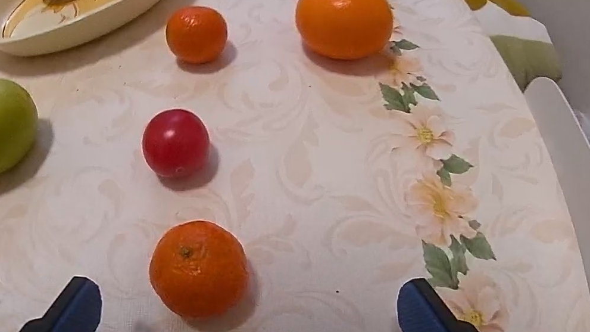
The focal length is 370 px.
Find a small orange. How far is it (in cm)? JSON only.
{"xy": [199, 269], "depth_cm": 11.8}
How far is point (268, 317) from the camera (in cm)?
13.5
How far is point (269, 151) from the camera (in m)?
0.177
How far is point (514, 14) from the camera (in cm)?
39.0
